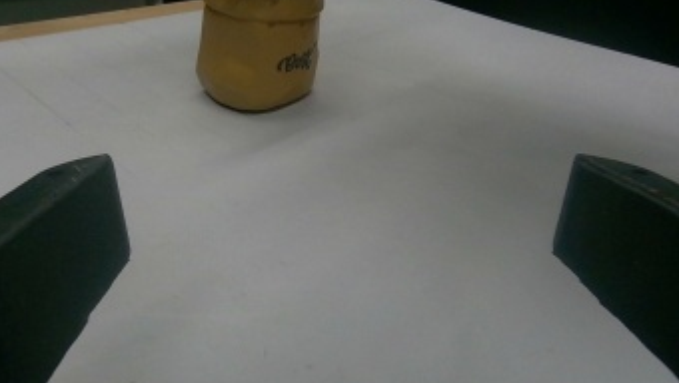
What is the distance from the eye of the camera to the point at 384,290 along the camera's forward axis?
0.597 ft

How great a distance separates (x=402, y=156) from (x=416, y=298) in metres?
0.11

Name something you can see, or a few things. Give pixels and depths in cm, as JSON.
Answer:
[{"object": "cup", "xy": [260, 42], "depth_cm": 26.1}]

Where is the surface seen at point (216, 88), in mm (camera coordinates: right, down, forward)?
(-80, -67, 280)

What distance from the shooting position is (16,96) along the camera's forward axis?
266 mm

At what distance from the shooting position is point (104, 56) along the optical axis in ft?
1.09

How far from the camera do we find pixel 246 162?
243 millimetres

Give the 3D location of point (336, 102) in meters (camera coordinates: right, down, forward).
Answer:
(-0.003, -0.065, 0.321)

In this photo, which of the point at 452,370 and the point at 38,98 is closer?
the point at 452,370

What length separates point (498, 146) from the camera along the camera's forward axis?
0.984 ft

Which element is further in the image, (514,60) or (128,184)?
(514,60)

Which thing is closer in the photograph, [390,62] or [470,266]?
[470,266]

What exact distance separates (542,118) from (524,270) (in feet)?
0.60

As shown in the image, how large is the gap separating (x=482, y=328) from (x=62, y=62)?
335 millimetres

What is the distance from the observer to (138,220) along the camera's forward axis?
0.636 ft

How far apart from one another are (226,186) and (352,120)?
0.11 m

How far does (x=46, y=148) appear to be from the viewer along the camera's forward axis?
8.96 inches

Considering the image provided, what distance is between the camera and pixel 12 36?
34.4 centimetres
